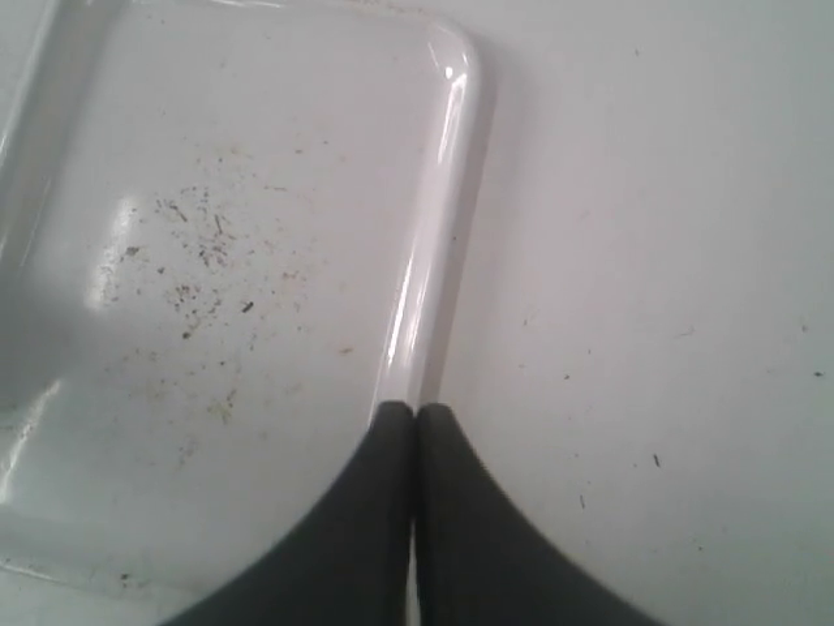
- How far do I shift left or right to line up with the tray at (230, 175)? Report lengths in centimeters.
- 7.9 cm to the left
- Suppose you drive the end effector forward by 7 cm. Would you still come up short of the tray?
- Yes
